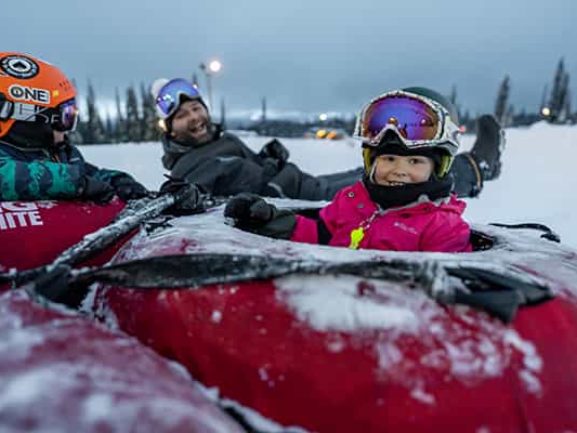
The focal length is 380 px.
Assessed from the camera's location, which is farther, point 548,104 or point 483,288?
point 548,104

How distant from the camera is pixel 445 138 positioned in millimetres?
2197

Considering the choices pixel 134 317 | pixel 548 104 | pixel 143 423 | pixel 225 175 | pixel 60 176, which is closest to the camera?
pixel 143 423

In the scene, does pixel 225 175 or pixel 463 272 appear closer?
pixel 463 272

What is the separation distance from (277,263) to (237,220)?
1.36 metres

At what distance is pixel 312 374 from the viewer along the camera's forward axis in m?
0.93

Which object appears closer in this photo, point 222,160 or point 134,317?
point 134,317

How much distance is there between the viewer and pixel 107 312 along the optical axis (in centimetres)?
127

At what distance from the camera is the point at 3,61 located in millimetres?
2426

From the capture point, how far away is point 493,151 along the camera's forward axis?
5386 mm

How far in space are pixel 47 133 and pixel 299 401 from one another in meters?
2.54

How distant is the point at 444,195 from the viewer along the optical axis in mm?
2185

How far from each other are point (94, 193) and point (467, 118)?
87607 millimetres

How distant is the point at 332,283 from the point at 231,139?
4.14m

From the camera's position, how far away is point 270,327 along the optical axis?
99cm

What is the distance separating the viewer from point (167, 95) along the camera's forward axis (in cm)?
455

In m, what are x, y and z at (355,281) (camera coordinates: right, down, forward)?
(0.18, 0.18, 1.04)

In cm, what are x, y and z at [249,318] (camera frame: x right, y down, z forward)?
(-10, 27, 101)

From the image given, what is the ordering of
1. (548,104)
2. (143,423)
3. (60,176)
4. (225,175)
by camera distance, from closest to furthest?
1. (143,423)
2. (60,176)
3. (225,175)
4. (548,104)

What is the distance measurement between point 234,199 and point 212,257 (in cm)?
119

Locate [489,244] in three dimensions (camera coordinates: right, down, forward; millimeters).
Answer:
(1099, 151, 2126)

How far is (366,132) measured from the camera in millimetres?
2400

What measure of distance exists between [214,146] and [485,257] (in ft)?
12.4
